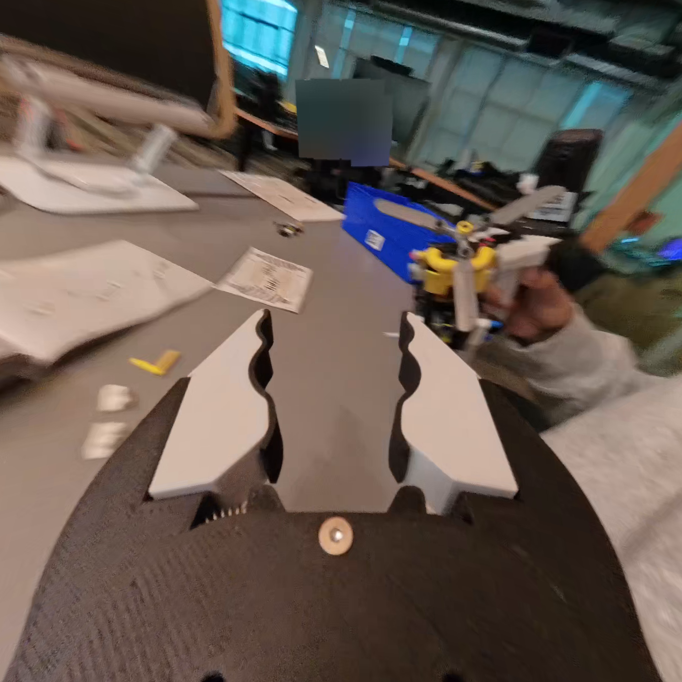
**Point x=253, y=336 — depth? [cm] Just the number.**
11.1

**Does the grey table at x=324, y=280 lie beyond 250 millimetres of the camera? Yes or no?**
yes

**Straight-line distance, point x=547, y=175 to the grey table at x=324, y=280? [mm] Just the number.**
302

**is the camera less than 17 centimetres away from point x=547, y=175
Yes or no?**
no

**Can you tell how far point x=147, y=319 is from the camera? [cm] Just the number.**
27.3

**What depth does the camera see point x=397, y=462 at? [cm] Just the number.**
8.2

